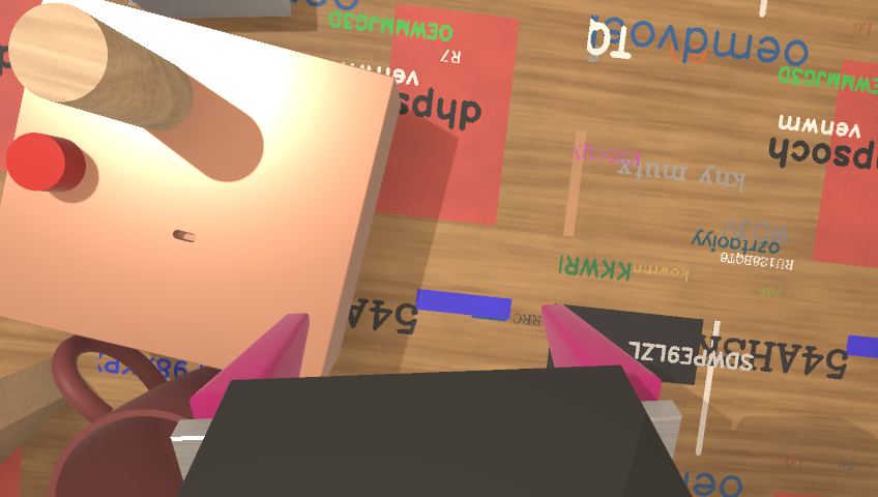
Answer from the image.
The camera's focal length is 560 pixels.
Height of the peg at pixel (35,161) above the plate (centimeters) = 1.5
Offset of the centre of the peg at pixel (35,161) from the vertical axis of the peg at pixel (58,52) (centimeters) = 5.5
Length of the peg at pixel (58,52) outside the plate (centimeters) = 6.8
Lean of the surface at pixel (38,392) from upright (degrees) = 0
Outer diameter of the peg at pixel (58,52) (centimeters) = 3.2
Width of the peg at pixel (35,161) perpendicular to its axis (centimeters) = 2.5
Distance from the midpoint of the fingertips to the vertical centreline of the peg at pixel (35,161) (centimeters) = 17.4
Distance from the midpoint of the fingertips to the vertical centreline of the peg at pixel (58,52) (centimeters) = 14.7
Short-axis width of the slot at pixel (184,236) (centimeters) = 0.4
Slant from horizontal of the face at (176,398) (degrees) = 88
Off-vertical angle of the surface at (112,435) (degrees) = 3
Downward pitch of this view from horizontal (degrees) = 86
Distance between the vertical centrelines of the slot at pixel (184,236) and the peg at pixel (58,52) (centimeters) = 6.4
